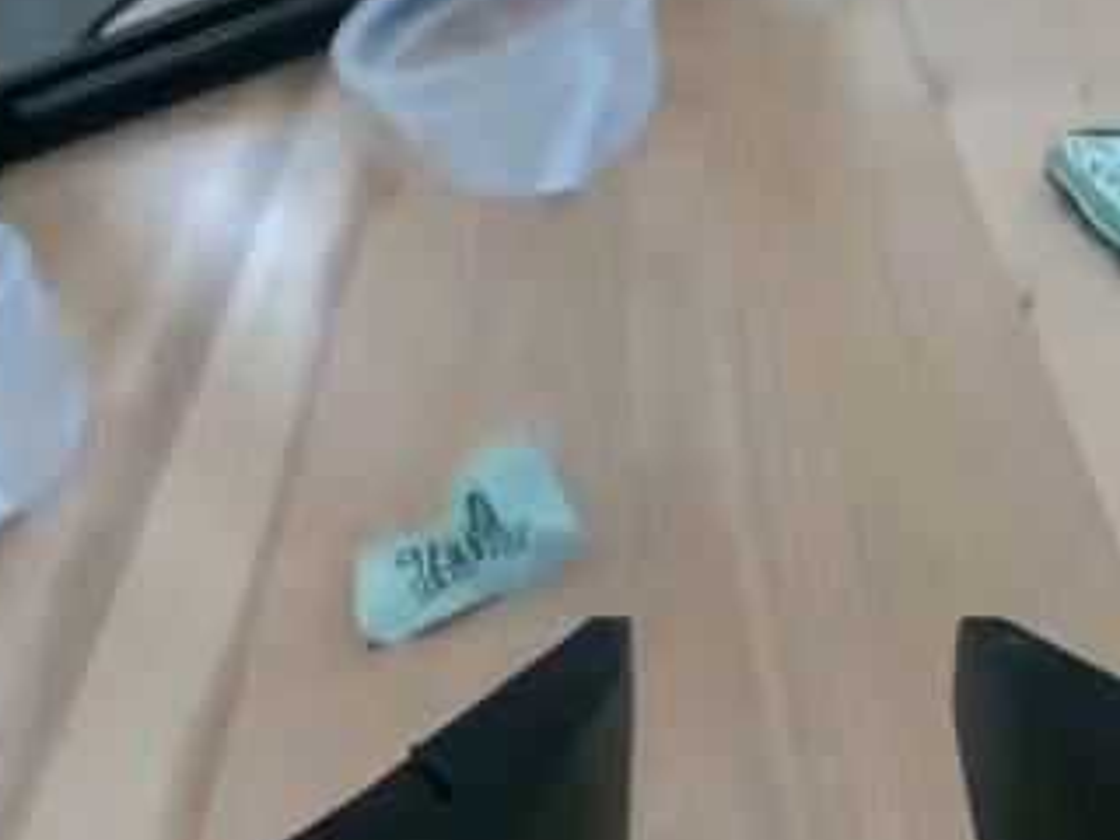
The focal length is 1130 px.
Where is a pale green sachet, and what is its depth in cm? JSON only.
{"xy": [432, 572], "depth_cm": 24.9}
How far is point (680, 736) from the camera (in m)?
0.205
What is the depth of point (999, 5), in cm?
34.6
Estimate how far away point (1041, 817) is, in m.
0.085
